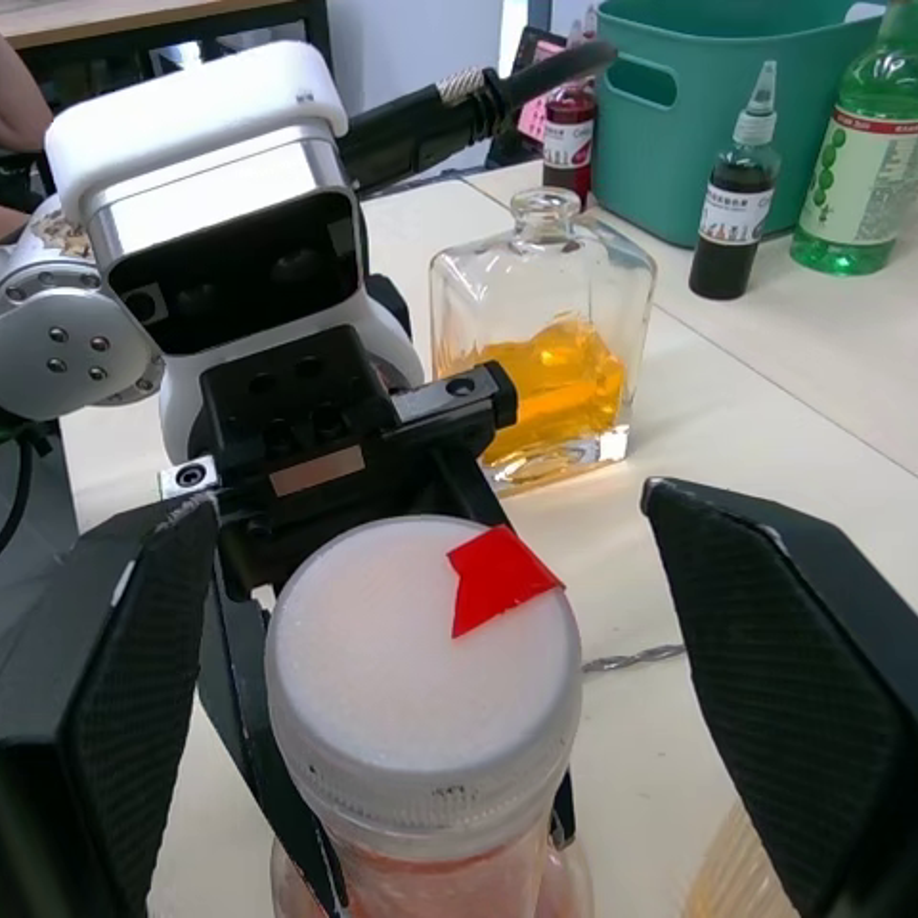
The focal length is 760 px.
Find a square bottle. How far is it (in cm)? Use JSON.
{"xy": [547, 366], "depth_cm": 34.6}
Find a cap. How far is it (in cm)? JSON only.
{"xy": [423, 649], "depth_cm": 8.2}
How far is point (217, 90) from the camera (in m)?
0.11
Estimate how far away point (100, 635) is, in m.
0.07
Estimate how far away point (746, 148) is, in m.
0.46
